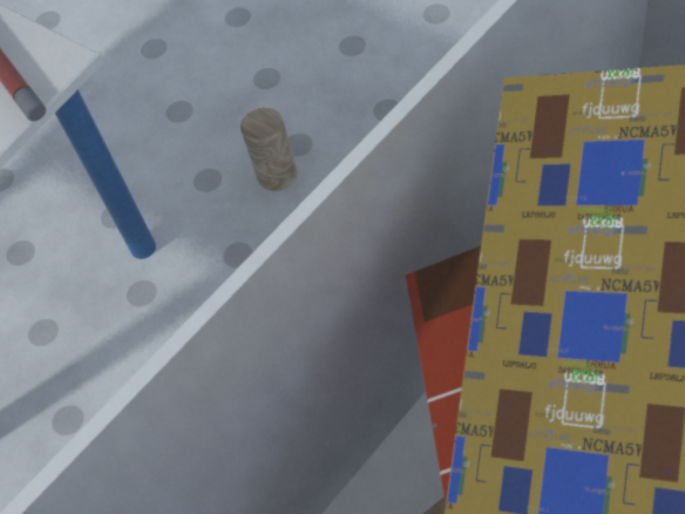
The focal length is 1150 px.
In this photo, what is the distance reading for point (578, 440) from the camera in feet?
1.249

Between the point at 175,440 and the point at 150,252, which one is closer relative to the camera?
the point at 175,440

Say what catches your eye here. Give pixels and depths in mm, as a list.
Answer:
- cylinder (269, 148): 651 mm

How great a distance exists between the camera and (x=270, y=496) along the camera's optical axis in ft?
1.678

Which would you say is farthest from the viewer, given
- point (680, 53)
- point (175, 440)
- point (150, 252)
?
point (150, 252)

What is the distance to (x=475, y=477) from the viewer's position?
399 mm

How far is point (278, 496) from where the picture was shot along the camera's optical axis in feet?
1.702

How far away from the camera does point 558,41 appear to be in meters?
0.500

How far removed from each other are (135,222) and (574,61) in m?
0.261

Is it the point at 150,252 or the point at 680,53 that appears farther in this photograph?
the point at 150,252

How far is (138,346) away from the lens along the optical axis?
64.3 cm

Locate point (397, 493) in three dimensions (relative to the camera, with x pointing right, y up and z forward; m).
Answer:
(0.027, -0.118, 0.575)

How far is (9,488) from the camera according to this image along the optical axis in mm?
608

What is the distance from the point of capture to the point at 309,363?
1.543 ft

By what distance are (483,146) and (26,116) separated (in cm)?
20.4

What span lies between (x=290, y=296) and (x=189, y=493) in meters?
0.088

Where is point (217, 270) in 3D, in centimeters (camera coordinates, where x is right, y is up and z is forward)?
(-7.1, -0.8, 66.3)

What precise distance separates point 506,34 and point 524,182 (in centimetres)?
7.3
